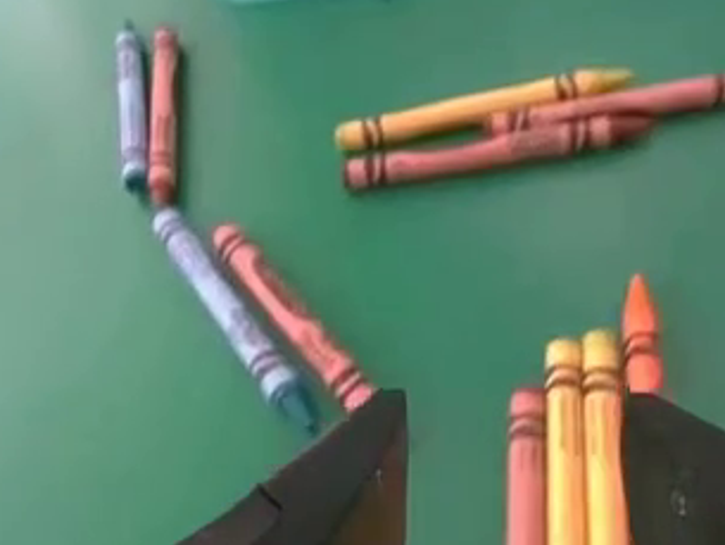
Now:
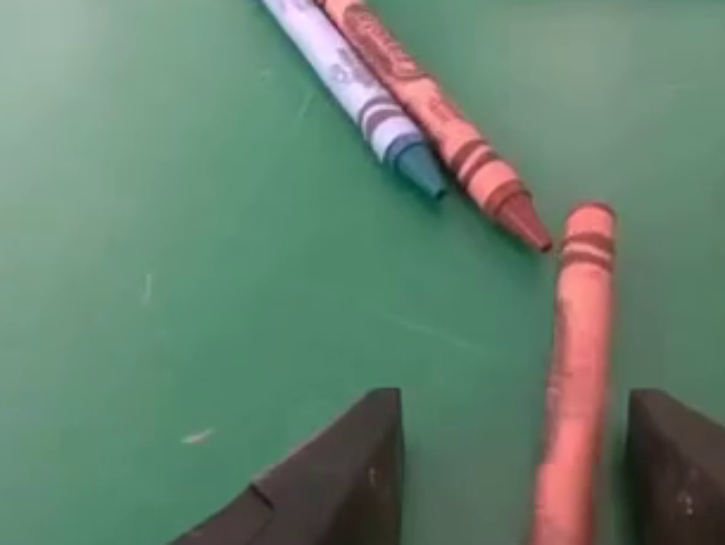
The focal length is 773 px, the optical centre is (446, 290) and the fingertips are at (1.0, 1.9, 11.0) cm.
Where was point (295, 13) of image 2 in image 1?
[200, 280]
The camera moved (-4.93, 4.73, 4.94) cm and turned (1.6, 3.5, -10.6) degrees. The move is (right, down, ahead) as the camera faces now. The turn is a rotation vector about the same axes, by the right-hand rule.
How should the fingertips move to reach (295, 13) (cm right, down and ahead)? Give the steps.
Match in image 1: (200, 280)
Lens distortion: small
With the camera's turn undone = (200, 280) rotated by (-1.6, -3.5, 10.6) degrees = (152, 251)
Disparity in y = 251 - 13 = 238 px
Pixels from centre = 251 - 290 = -39 px
Depth = (focal length * move down - pixels from centre * move ahead) / disparity = (773 * 4.73 - (-39) * 4.94) / 238 = (3656.29 - (-192.66)) / 238 = 3848.95 / 238 = 16.2 cm
Right of the camera = (x - centre x) * depth / focal length = (295 - 446) * 16.2 / 773 = -3.2 cm
Down from the camera = (y - centre y) * depth / focal length = (13 - 290) * 16.2 / 773 = -5.8 cm
From the fingertips = (right, down, depth) - fingertips = (-3.2, -5.8, 16.2) - (1.0, 1.9, 11.0) = (-4.2, -7.7, 5.2) cm
Between the fingers? no
